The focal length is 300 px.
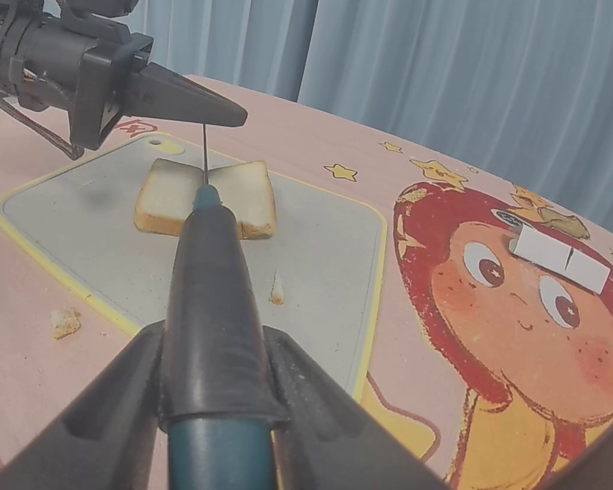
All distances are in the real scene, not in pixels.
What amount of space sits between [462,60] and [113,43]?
0.95 m

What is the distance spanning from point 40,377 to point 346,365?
137 millimetres

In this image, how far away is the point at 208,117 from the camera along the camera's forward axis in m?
0.17

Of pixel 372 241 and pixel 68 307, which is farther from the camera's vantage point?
pixel 372 241

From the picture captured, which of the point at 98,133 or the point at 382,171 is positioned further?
the point at 382,171

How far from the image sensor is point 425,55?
0.82 meters

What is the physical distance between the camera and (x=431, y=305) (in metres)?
0.21

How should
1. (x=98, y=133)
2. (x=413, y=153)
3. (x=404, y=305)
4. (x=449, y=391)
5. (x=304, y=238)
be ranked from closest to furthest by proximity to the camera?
1. (x=98, y=133)
2. (x=449, y=391)
3. (x=404, y=305)
4. (x=304, y=238)
5. (x=413, y=153)

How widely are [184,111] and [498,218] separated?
13.84 inches

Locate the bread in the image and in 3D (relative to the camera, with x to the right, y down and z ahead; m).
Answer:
(241, 196), at (-0.046, -0.034, 0.212)

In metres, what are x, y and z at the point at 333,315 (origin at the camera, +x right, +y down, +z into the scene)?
(0.016, 0.039, 0.175)

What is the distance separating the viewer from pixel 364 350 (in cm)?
16.3

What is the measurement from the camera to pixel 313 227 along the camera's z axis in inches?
9.21

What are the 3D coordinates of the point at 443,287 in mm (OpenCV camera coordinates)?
(98, 32, 224)

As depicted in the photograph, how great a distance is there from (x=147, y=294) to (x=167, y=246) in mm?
39

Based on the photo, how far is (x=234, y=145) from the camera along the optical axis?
1.038ft

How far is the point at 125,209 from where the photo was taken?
186mm

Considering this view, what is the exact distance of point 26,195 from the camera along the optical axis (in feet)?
0.53
